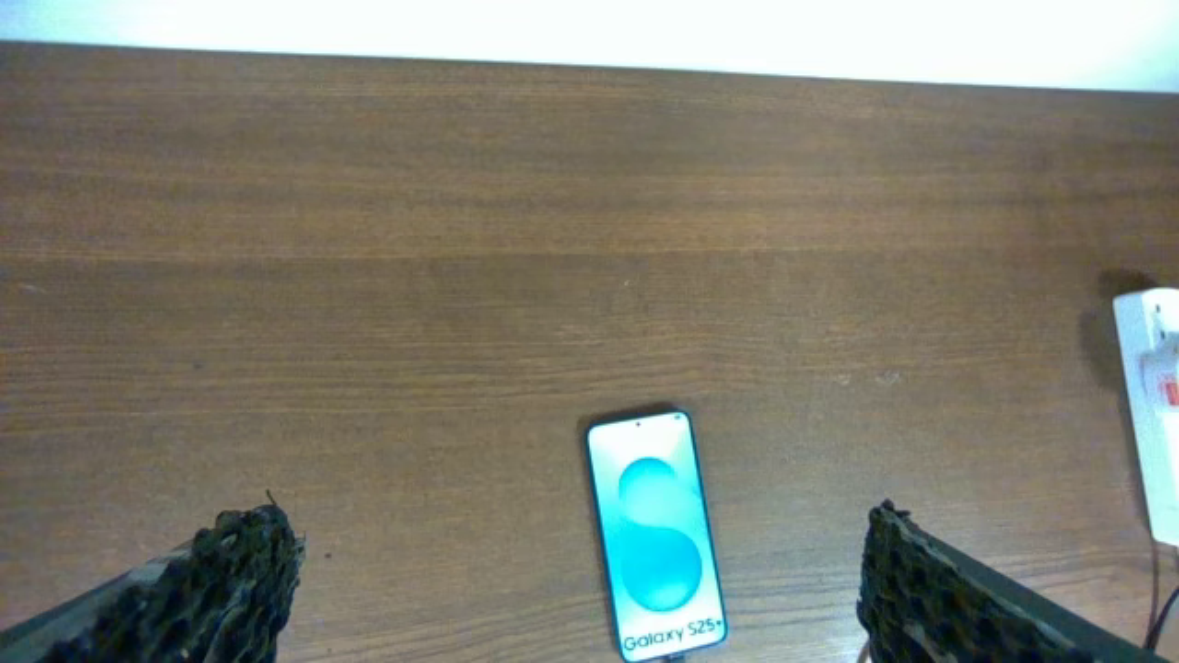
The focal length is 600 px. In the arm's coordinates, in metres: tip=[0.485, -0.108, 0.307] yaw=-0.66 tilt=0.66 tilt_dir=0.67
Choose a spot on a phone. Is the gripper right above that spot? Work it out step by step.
Phone: pixel (645, 466)
Where the gripper would land: (501, 467)
Error right in the picture ≈ 0.096 m
Error up in the picture ≈ 0.001 m
Picture right, in the arm's axes = (cos(yaw), sin(yaw)) = (cos(-0.66), sin(-0.66)) = (0.790, -0.613)
Picture up, in the arm's axes = (-sin(yaw), cos(yaw)) = (0.613, 0.790)
Move = error right × picture right + error up × picture up = 0.096 × (0.790, -0.613) + 0.001 × (0.613, 0.790) = (0.076, -0.058) m
New position = tip + move = (0.485, -0.108) + (0.076, -0.058) = (0.561, -0.166) m
Length of the move = √(0.076² + (-0.058)²) = 0.096 m
Lined up (within 0.02 m)? 0.096 ≥ 0.02, so no
